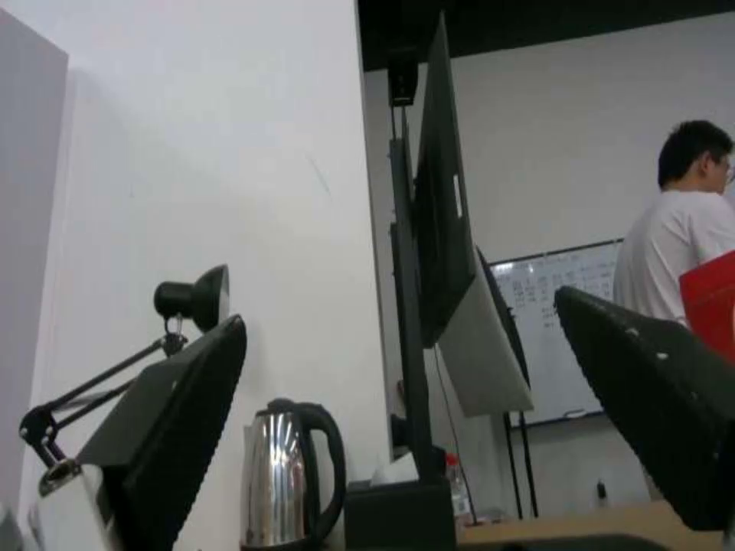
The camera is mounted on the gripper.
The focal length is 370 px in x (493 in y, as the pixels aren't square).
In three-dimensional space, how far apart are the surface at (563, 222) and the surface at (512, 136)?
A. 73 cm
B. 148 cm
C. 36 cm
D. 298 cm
A
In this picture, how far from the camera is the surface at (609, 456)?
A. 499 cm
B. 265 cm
B
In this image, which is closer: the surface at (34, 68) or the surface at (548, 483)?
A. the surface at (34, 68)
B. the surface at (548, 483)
A
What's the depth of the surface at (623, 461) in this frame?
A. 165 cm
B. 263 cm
B
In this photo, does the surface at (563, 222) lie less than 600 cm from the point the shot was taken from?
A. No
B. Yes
B
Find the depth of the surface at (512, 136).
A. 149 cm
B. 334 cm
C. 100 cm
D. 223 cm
B
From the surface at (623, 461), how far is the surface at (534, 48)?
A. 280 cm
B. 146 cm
A
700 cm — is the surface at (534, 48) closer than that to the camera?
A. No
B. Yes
B
